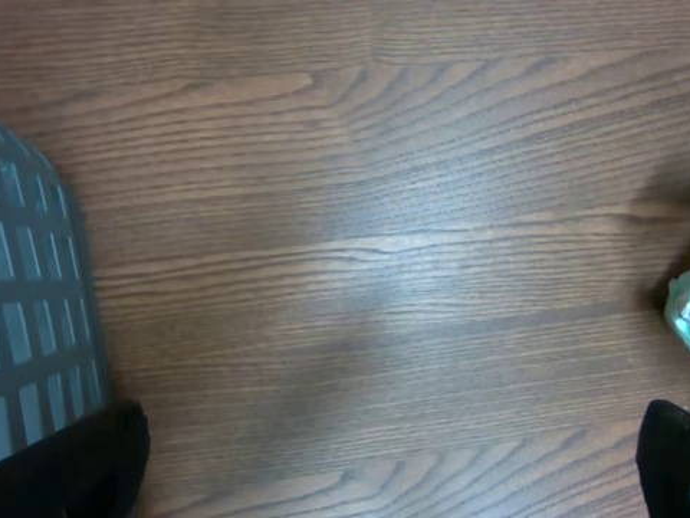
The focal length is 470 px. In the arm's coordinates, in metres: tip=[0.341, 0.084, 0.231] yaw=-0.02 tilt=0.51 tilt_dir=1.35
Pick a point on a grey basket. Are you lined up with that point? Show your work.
Grey basket: pixel (15, 353)
Spot straight below the gripper: (346, 323)
Offset right in the image ~ -0.146 m
Offset up in the image ~ -0.002 m
Image right, in the arm's axes = (cos(yaw), sin(yaw)) = (cos(-0.02), sin(-0.02)) = (1.000, -0.020)
Image up, in the arm's axes = (-sin(yaw), cos(yaw)) = (0.020, 1.000)
Move = offset right * image right + offset up * image up = -0.146 * (1.000, -0.020) + (-0.002) * (0.020, 1.000) = (-0.146, 0.001) m
Target = tip + move = (0.341, 0.084) + (-0.146, 0.001) = (0.195, 0.085) m
Distance to move = sqrt((-0.146)**2 + 0.001**2) = 0.146 m
Lined up (within 0.02 m)? 0.146 >= 0.02, so no
